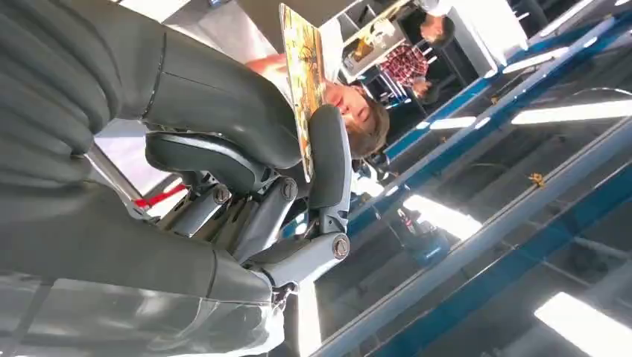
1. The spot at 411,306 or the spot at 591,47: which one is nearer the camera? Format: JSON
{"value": "spot at 411,306"}
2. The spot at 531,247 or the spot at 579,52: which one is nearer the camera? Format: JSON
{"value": "spot at 531,247"}
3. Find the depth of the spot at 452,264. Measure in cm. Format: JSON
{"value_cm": 254}
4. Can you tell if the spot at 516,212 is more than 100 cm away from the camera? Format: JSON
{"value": true}
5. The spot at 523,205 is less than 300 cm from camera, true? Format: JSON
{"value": true}
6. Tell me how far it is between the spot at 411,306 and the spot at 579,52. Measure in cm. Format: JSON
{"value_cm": 357}
